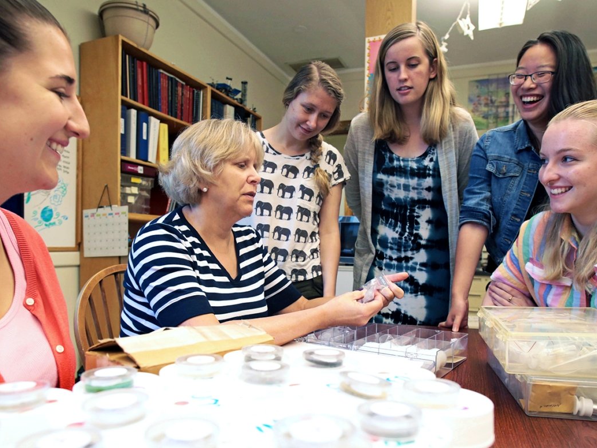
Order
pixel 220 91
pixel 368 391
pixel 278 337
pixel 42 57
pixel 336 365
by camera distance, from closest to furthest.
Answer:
pixel 368 391 → pixel 336 365 → pixel 42 57 → pixel 278 337 → pixel 220 91

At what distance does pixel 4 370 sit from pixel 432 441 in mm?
664

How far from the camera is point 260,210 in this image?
158cm

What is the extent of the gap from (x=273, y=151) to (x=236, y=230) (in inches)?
16.9

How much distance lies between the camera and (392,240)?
5.31 ft

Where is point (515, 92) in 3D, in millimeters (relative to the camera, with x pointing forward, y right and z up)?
(1465, 743, 451)

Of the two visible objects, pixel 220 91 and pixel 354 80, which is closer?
pixel 220 91

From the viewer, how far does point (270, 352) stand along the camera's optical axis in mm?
528

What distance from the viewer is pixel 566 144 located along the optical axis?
108cm

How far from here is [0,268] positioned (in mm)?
772

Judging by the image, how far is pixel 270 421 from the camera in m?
0.38

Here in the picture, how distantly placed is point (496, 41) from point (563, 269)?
4.04 metres

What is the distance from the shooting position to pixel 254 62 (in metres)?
4.76

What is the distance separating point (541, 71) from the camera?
140cm

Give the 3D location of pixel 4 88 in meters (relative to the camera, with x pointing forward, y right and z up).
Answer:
(0.63, -0.43, 0.20)

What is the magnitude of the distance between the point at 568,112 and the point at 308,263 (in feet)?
3.12

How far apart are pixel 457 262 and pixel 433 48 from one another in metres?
0.77

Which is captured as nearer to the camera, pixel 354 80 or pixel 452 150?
pixel 452 150

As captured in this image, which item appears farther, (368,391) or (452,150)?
(452,150)

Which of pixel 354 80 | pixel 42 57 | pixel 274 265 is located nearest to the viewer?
pixel 42 57

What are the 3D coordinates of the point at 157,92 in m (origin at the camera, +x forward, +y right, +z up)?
(2.85, -0.94, 0.88)

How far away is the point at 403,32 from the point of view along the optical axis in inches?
60.1

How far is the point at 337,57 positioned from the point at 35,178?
4.59 m
